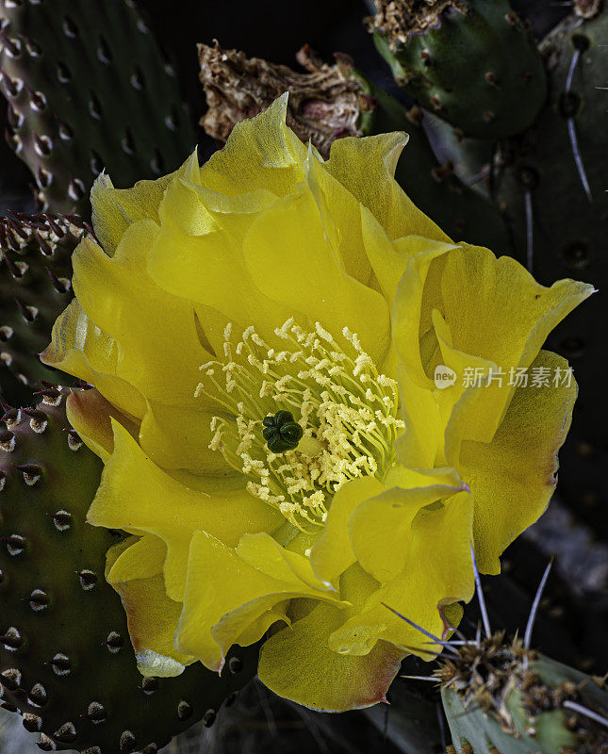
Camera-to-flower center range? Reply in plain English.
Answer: The distance from the camera to the flower center is 19.7 cm.
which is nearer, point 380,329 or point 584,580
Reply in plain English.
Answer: Of point 380,329 and point 584,580, the lower depth value goes to point 380,329.
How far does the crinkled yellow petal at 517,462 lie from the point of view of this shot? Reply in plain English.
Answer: The crinkled yellow petal at 517,462 appears at a camera distance of 16.4 cm.
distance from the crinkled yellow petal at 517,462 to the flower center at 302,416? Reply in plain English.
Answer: The crinkled yellow petal at 517,462 and the flower center at 302,416 sit about 4.4 cm from each other.
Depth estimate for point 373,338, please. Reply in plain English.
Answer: The camera is separated from point 373,338 by 18.4 cm.
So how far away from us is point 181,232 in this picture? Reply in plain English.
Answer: From the viewpoint of this photo, point 181,232 is 17.3 cm away.
